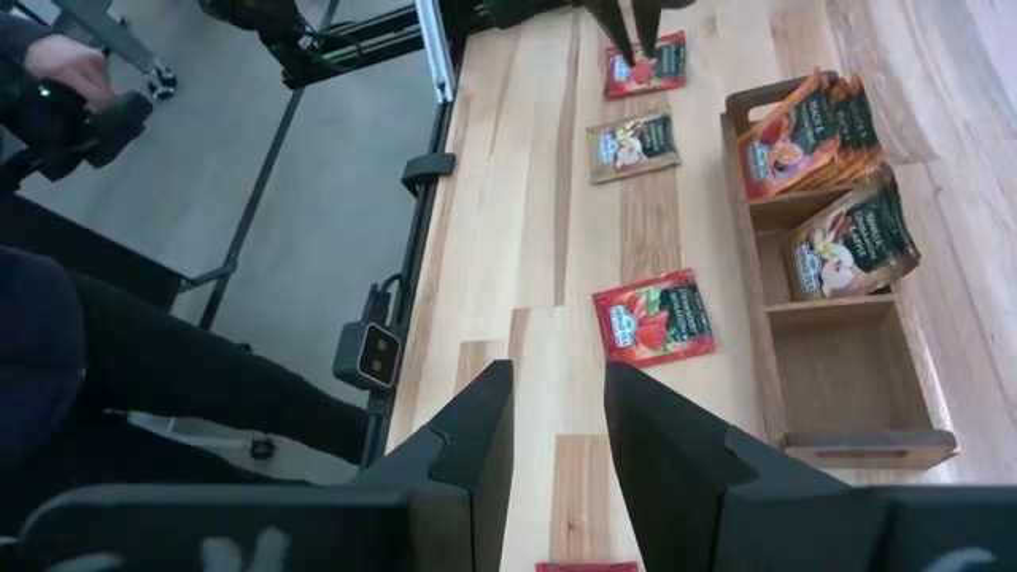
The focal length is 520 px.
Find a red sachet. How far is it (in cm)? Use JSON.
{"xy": [652, 312], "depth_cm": 37.2}
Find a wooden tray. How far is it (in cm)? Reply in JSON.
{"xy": [855, 415], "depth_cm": 29.4}
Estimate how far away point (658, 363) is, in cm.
35.7
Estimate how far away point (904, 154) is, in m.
0.358
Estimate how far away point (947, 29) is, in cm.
38.8
